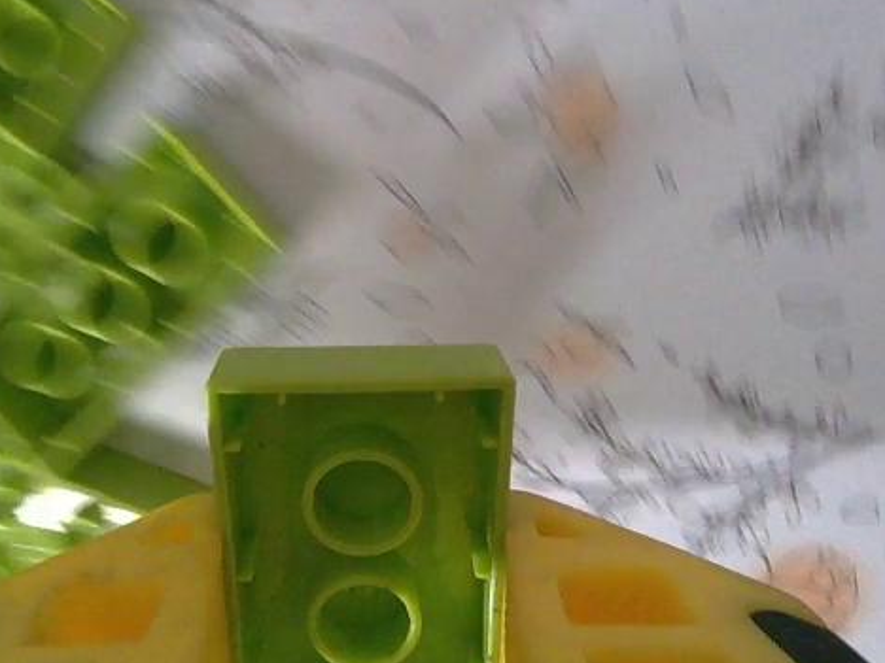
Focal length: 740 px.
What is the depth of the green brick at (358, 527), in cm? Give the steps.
Real span: about 3.1 cm
Endpoints: (224, 527), (503, 527)
Apparent span = 503 - 224 = 279 px
Depth = focal length * real span / apparent span = 740 * 3.1 / 279 = 8.2 cm
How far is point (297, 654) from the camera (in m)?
0.085
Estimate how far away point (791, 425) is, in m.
0.143
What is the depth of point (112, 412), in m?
0.160
